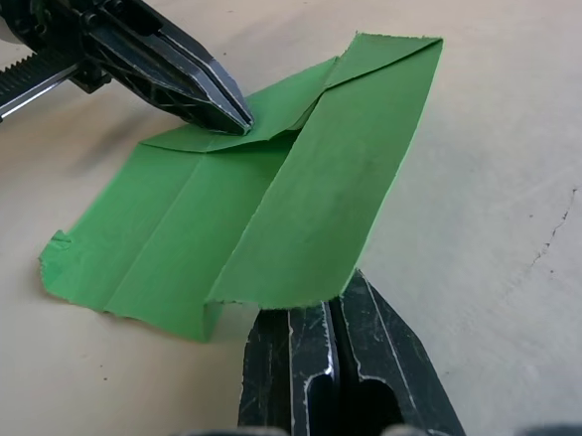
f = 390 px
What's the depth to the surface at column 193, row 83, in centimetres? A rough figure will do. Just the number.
15
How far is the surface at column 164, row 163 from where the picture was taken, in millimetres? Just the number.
175
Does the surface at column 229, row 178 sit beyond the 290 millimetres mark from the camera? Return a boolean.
false
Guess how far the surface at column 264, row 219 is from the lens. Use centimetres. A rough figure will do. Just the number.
10
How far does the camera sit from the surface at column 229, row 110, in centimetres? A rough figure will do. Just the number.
16
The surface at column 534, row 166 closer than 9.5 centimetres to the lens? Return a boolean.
false
